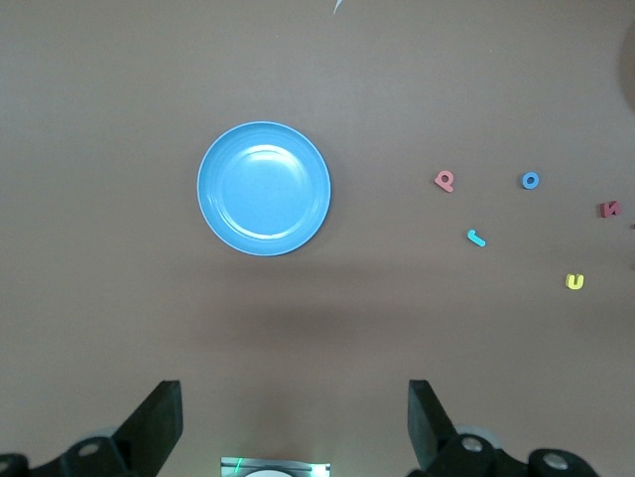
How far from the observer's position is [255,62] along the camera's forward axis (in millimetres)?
558

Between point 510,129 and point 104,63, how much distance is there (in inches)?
24.00

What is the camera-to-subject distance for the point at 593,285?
617 mm

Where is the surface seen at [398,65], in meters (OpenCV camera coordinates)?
(0.113, -0.258, 0.557)

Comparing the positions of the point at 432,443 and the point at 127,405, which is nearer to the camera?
the point at 432,443

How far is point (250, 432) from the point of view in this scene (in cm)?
67.3

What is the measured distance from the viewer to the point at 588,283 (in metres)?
0.616

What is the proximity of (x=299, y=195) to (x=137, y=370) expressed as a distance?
1.341 feet

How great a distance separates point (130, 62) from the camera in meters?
0.560

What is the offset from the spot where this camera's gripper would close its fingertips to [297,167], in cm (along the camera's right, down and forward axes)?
(-2.5, -17.6, 41.6)

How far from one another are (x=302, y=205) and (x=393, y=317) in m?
0.236

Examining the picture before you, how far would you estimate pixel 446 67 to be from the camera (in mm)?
556

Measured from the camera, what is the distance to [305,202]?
1.933 ft

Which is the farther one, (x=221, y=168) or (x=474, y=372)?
(x=474, y=372)

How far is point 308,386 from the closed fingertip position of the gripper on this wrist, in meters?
0.523

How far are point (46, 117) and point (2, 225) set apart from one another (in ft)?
0.617

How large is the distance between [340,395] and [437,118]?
0.474 meters

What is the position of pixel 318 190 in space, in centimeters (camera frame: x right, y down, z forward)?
(-0.2, -7.9, 58.0)

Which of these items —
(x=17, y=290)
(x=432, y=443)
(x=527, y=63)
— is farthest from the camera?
(x=17, y=290)

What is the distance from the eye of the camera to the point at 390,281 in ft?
2.030

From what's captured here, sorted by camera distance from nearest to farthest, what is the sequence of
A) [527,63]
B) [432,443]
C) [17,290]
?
1. [432,443]
2. [527,63]
3. [17,290]

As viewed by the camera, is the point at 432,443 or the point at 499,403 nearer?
the point at 432,443

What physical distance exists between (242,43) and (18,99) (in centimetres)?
34.9

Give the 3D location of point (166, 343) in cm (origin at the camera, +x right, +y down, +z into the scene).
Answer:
(-25.9, 16.8, 64.3)

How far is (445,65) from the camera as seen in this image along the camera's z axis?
0.556m

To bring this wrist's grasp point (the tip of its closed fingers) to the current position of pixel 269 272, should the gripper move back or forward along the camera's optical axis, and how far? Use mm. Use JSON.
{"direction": "forward", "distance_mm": 454}

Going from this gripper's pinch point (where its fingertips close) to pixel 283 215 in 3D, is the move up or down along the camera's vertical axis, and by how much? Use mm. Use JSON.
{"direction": "up", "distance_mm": 105}
